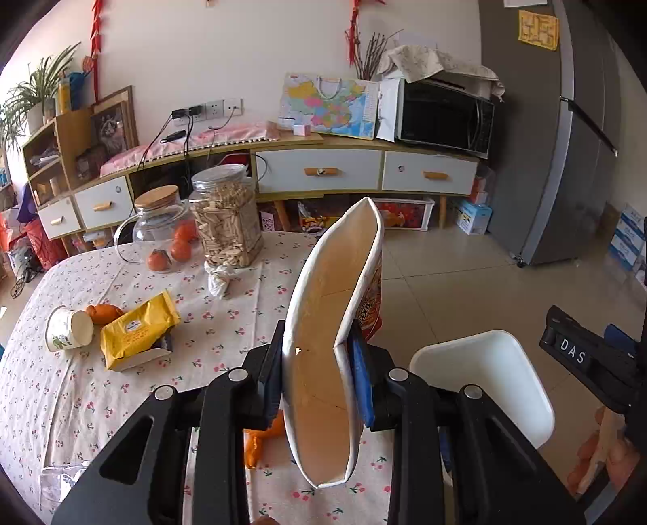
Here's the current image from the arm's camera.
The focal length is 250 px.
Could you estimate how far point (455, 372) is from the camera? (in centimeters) 37.2 cm or so.
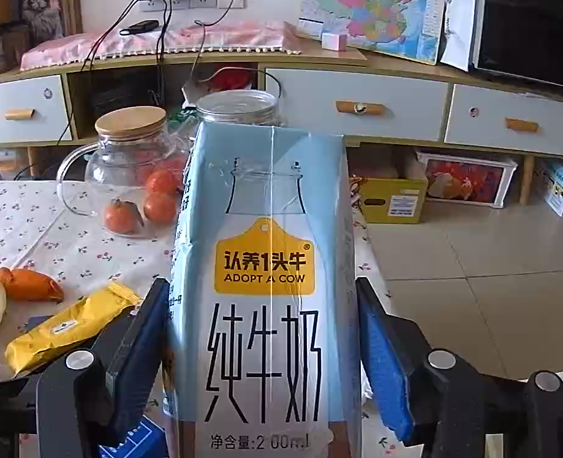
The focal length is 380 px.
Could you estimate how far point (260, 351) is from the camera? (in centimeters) 9.3 cm or so.
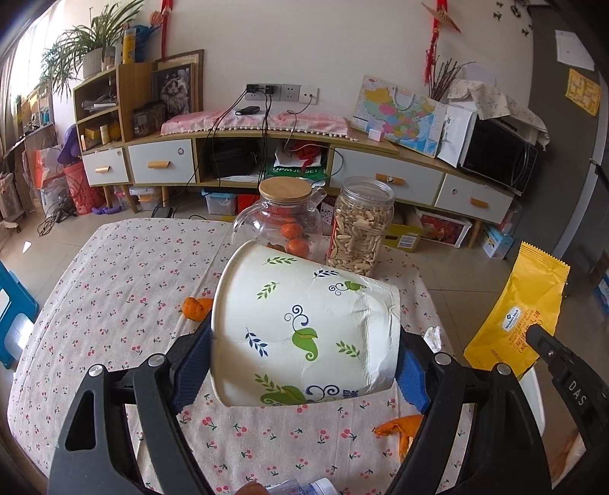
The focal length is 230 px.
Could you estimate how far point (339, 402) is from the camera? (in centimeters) 23.4 cm or so.
